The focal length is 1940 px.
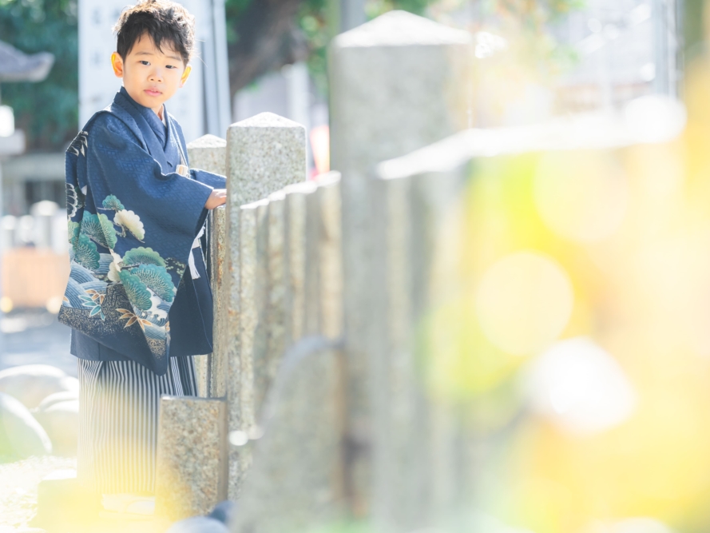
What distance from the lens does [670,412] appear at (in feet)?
8.75

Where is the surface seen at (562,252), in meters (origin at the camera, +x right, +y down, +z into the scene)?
(0.30, -0.02, 2.77)

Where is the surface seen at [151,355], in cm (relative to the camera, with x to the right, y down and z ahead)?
(-63, 28, 604)

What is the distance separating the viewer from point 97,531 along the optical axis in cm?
611

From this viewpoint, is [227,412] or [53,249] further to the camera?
[53,249]

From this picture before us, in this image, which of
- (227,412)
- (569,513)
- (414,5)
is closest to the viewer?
(569,513)

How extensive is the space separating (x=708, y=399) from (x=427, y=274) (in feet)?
1.50

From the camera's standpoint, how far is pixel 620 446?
106 inches

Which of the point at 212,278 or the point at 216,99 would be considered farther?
the point at 216,99

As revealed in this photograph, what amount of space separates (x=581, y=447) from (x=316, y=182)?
1.50 meters

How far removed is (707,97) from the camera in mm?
2704

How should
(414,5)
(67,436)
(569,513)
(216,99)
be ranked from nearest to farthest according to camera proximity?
1. (569,513)
2. (67,436)
3. (216,99)
4. (414,5)

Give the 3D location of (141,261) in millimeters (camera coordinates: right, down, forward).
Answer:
(-647, -15, 5887)

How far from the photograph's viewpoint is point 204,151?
709cm

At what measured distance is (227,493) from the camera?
17.7 feet

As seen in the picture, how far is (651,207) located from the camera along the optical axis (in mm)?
2651

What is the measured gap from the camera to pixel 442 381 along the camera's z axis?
9.28 feet

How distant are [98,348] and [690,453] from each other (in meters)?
3.72

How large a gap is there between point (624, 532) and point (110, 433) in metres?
3.72

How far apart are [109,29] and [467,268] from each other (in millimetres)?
11209

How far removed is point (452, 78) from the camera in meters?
3.26

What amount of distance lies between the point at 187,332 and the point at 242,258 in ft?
3.89

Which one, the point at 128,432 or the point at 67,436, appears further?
the point at 67,436
